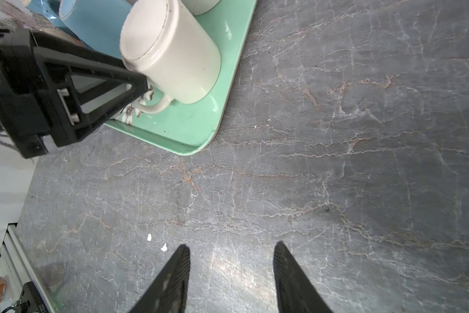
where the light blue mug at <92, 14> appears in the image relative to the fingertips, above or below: above
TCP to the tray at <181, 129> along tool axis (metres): 0.17
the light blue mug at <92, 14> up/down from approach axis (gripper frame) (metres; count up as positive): 0.12
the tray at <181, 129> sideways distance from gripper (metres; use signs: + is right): -0.06
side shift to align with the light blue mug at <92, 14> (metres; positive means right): -0.16
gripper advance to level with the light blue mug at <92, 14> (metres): 0.20
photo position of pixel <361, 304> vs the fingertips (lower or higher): lower
